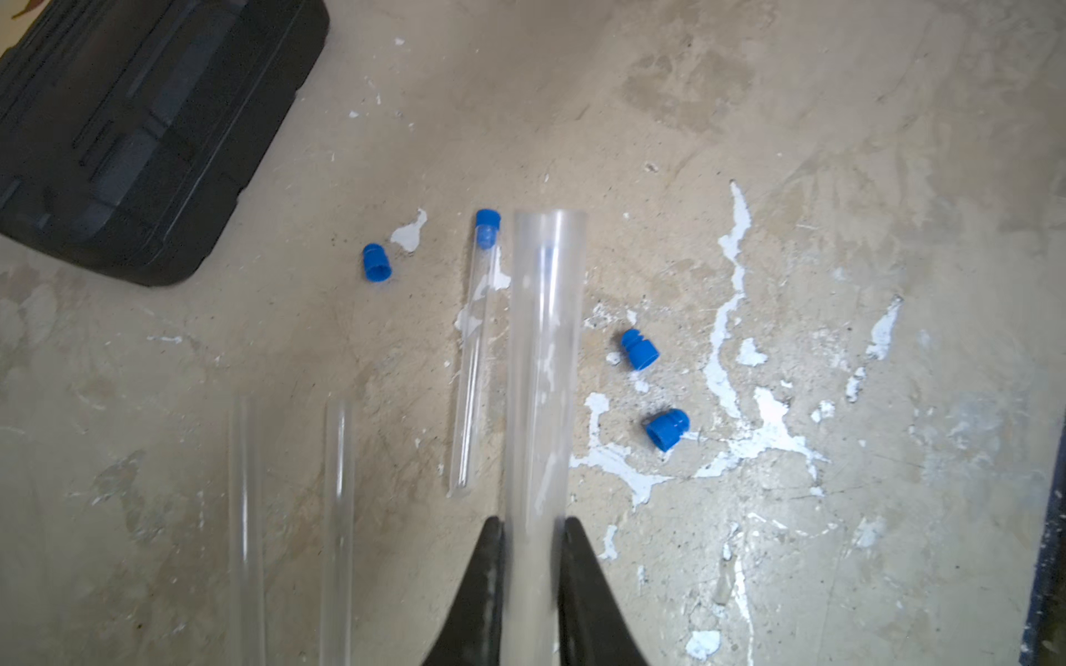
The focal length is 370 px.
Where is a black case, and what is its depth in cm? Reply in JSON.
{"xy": [150, 91], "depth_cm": 21.5}
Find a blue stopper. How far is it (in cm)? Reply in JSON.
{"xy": [642, 352], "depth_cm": 21.0}
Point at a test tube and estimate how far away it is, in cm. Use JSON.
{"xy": [486, 248], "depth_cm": 24.0}
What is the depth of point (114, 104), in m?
0.214
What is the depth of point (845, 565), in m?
0.187
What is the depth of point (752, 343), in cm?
21.9
